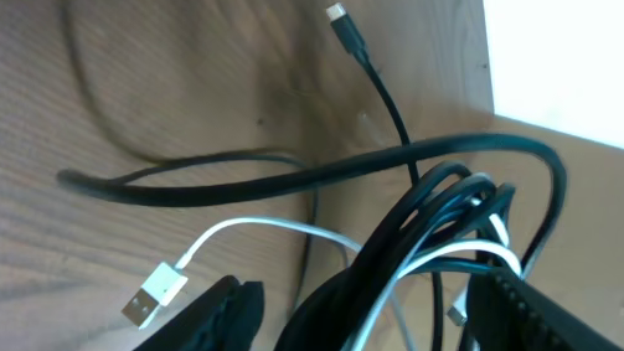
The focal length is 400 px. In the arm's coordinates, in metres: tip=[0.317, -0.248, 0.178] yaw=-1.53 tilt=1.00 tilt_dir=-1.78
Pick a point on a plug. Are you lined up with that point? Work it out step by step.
Plug: pixel (165, 282)
Spot straight below the gripper: (1, 82)
Error right in the image ≈ 0.023 m
Error up in the image ≈ -0.174 m
Image right, in the arm's axes = (cos(yaw), sin(yaw)) = (cos(-1.53), sin(-1.53)) = (0.041, -0.999)
Image up, in the arm's axes = (-sin(yaw), cos(yaw)) = (0.999, 0.041)
Move = error right × image right + error up × image up = 0.023 × (0.041, -0.999) + (-0.174) × (0.999, 0.041) = (-0.173, -0.030) m
Goal = tip + move = (0.317, -0.248) + (-0.173, -0.030) = (0.144, -0.278) m
Distance to move = √((-0.173)² + (-0.030)²) = 0.176 m
Lined up (within 0.02 m)? 0.176 ≥ 0.02, so no
